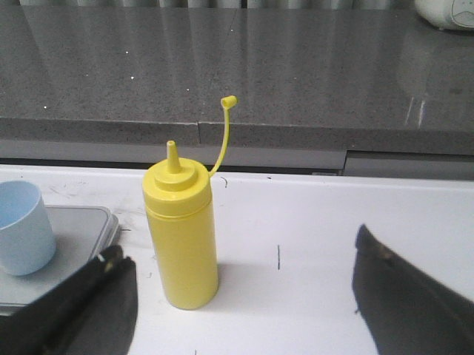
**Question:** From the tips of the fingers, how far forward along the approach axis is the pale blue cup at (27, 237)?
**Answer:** approx. 21.0 centimetres

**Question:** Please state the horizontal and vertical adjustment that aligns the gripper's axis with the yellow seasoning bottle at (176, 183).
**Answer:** left: 5.3 centimetres, then down: 4.8 centimetres

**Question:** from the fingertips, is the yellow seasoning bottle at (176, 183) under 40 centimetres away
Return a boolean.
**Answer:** true

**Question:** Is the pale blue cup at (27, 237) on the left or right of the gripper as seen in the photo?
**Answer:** left

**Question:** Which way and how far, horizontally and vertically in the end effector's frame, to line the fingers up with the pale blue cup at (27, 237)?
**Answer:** left: 20.5 centimetres, then down: 11.5 centimetres

